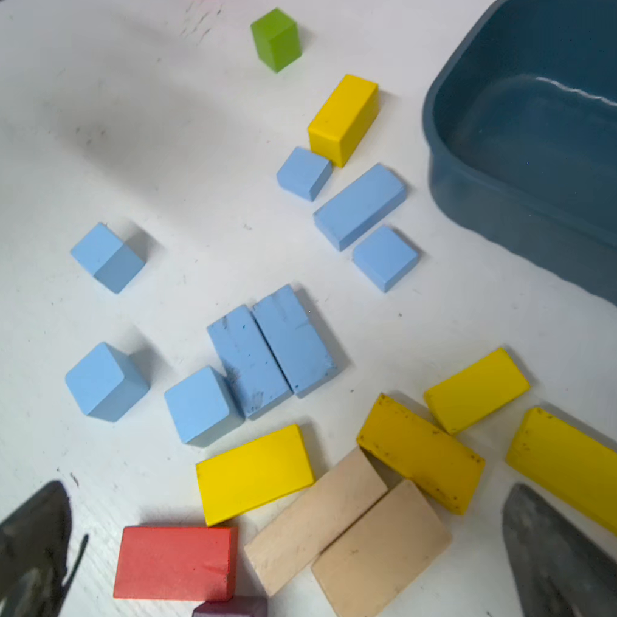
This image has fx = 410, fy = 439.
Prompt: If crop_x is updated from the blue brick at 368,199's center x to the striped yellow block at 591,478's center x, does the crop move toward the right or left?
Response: right

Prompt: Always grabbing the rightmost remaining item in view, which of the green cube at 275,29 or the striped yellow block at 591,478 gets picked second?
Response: the green cube

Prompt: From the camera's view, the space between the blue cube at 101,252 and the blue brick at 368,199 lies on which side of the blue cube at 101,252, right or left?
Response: right

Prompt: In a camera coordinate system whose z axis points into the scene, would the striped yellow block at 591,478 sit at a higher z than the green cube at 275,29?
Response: no

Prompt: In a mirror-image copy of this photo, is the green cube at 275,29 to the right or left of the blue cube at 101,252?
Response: left

